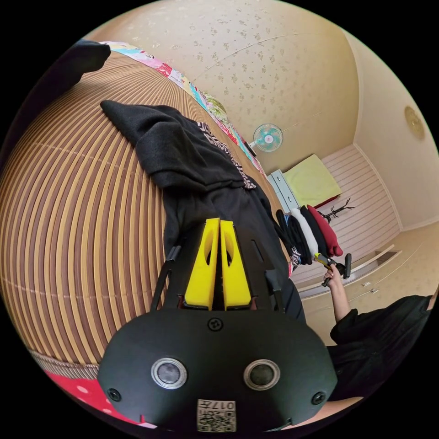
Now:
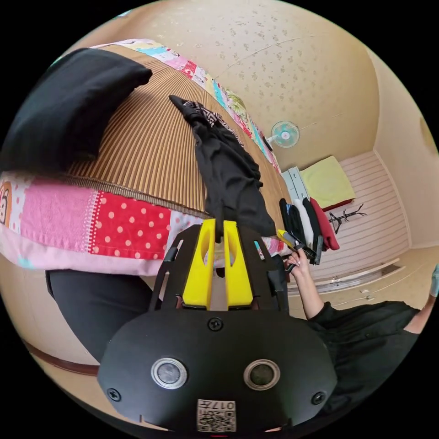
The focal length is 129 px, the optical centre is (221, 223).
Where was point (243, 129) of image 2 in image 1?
[228, 135]
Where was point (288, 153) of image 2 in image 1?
[271, 157]
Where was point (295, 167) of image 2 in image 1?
[278, 170]
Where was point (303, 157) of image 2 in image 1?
[286, 159]
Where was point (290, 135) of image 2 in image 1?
[273, 138]
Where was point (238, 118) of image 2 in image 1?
[220, 123]
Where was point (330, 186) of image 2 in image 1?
[315, 186]
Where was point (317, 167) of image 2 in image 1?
[300, 168]
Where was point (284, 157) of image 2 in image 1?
[267, 161]
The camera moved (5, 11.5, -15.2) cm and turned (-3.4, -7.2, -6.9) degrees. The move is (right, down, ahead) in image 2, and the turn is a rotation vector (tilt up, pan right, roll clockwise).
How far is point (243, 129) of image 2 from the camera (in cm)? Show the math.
In image 1: (228, 135)
Lens distortion: too large to triangulate
Depth by eye ≈ 96.9 cm
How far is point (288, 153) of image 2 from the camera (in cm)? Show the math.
In image 1: (271, 157)
Lens distortion: too large to triangulate
Depth by eye ≈ 217.9 cm
